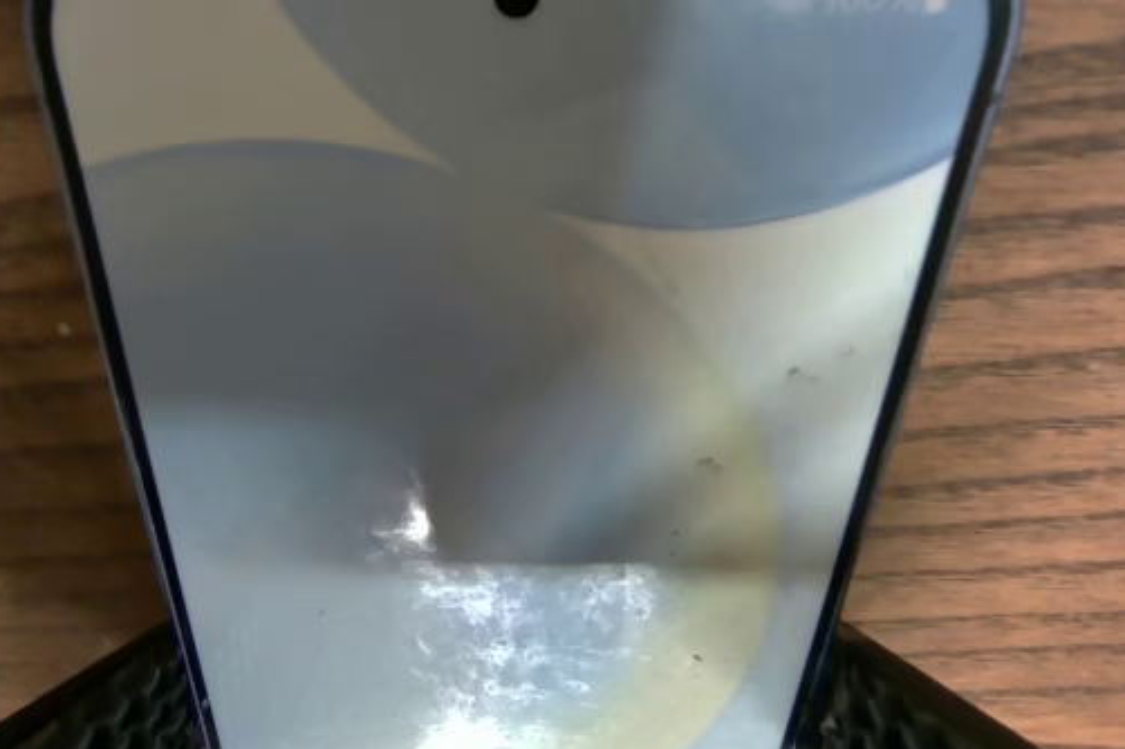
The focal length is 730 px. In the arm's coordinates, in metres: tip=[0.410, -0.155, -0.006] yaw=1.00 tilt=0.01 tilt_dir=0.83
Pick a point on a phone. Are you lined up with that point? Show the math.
Phone: at (514, 245)
Going straight down, the gripper lands at: (467, 663)
Gap right in the picture ≈ 0.002 m
Gap up in the picture ≈ 0.057 m
Picture right, in the arm's axes = (cos(yaw), sin(yaw)) = (cos(1.00), sin(1.00)) = (0.540, 0.841)
Picture up, in the arm's axes = (-sin(yaw), cos(yaw)) = (-0.841, 0.540)
Move = gap right × picture right + gap up × picture up = 0.002 × (0.540, 0.841) + 0.057 × (-0.841, 0.540) = (-0.047, 0.032) m
Goal = tip + move = (0.410, -0.155) + (-0.047, 0.032) = (0.363, -0.123) m
Distance to move = √((-0.047)² + 0.032²) = 0.057 m
Lined up (within 0.02 m)? 0.057 ≥ 0.02, so no
